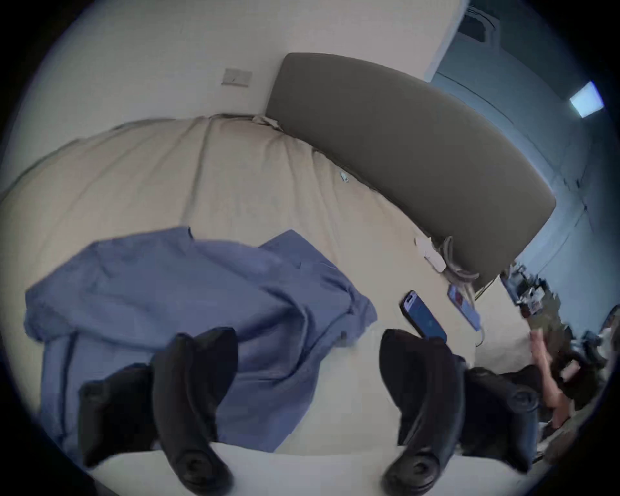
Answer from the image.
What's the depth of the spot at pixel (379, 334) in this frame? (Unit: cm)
Estimated at 25.0 centimeters.

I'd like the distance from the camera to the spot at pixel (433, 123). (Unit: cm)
Around 43.5 centimeters.

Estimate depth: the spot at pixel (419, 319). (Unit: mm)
I'd say 291 millimeters.

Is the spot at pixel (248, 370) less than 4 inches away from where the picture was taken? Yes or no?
no

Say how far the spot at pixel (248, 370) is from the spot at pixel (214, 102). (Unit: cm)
Just about 118.8 centimeters.

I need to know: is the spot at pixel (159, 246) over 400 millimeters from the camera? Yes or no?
no

